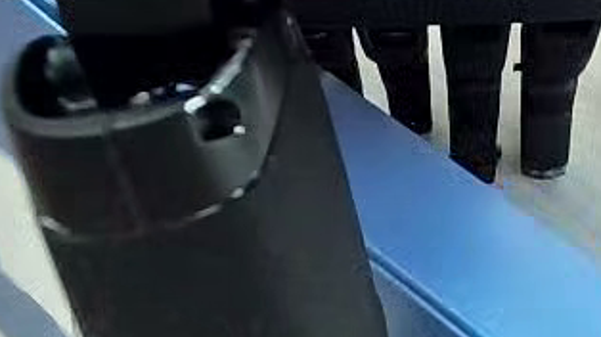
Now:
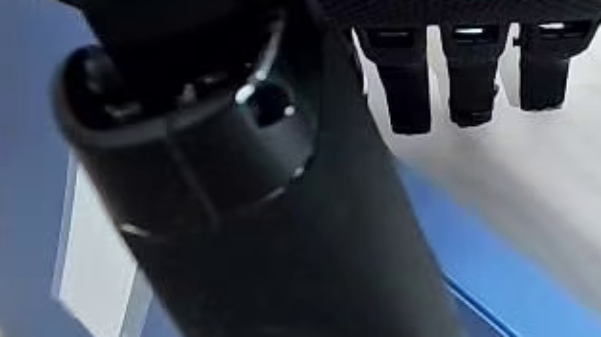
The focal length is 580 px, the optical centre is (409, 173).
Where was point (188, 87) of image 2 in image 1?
on the gripper
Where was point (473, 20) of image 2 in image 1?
on the gripper
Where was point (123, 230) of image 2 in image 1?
on the gripper
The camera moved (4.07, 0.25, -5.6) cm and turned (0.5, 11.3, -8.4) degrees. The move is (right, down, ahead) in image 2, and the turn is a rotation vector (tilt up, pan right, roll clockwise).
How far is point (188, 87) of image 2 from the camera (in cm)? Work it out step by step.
In image 1: it moves with the camera, so can't triangulate
Depth ~ 5.9 cm
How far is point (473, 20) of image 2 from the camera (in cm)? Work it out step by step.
In image 1: it moves with the camera, so can't triangulate
Depth ~ 7.4 cm
